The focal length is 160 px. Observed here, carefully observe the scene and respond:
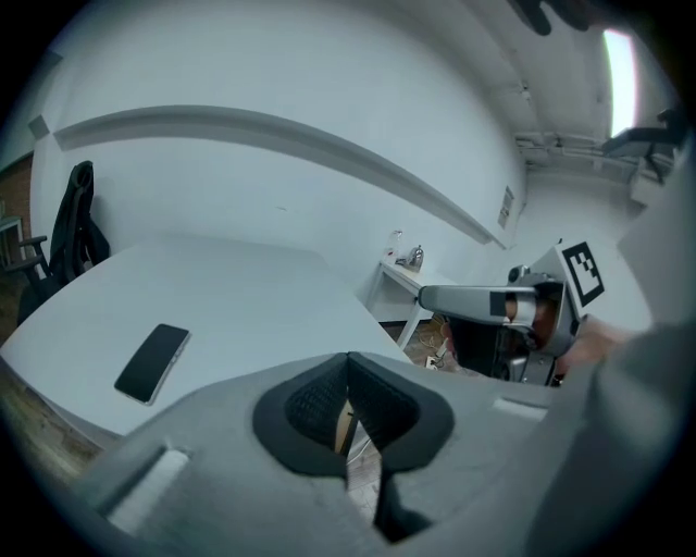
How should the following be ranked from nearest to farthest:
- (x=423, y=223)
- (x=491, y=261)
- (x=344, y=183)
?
1. (x=344, y=183)
2. (x=423, y=223)
3. (x=491, y=261)

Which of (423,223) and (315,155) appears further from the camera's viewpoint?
(423,223)

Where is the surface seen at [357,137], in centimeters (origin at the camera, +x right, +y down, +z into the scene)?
(5.5, -79.9, 77.3)

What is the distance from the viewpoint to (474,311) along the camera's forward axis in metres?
0.106

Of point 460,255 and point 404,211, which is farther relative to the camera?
point 460,255

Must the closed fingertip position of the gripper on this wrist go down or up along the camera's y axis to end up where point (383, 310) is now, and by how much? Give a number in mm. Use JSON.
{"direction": "down", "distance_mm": 278}

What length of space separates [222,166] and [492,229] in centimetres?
281.6

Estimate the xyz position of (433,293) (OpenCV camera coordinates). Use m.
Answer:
(0.075, 0.015, 0.133)

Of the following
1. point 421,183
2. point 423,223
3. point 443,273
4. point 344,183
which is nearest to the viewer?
point 344,183

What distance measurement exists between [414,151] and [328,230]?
82.6 centimetres

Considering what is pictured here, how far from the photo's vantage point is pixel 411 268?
1.313 meters

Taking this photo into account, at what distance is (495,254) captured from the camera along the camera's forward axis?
7.290ft

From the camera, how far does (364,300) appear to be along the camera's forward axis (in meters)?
1.417

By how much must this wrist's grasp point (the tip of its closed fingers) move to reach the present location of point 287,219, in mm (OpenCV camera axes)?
(-369, -400, 814)

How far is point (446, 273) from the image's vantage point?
1767mm

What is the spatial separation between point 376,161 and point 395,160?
0.137 m

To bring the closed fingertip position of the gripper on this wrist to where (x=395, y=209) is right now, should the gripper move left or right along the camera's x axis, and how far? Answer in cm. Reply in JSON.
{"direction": "right", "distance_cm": 36.0}

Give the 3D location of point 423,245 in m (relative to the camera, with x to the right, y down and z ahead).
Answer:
(0.714, -0.294, 1.443)

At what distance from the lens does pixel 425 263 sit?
5.084 ft

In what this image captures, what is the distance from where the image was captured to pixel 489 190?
1.436 meters

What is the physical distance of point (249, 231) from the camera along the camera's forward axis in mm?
859

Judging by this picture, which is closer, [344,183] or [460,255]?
[344,183]

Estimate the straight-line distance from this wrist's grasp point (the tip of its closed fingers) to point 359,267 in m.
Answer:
1.160

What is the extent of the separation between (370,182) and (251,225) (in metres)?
0.815

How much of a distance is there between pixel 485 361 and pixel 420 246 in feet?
4.467

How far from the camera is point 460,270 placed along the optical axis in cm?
188.1

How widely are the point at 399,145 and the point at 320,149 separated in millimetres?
515
